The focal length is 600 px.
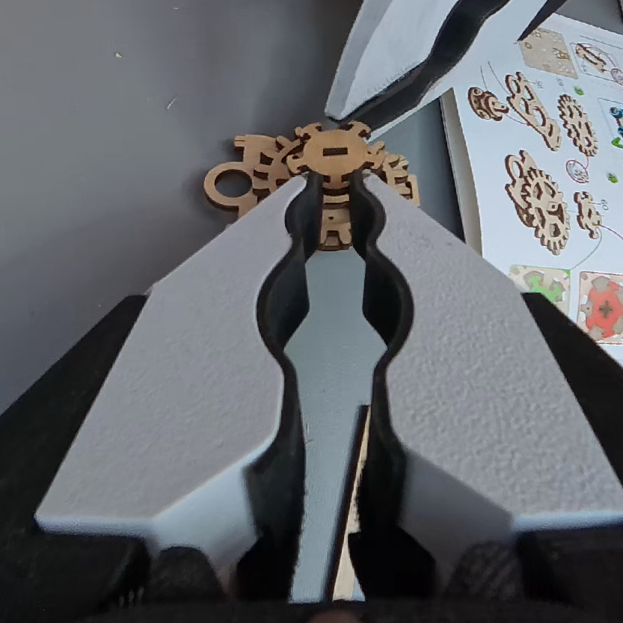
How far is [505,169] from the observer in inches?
7.77

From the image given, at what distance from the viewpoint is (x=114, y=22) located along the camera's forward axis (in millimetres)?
173

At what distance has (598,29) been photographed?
25.6 cm

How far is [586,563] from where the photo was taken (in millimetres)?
63

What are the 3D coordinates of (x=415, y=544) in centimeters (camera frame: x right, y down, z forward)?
(2.9, 6.1, 17.1)

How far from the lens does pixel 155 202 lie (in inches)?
6.54

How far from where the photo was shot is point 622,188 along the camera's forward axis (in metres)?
0.216

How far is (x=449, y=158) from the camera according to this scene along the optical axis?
0.207 meters

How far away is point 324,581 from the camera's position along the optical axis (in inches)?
6.37

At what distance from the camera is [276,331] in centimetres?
10.5
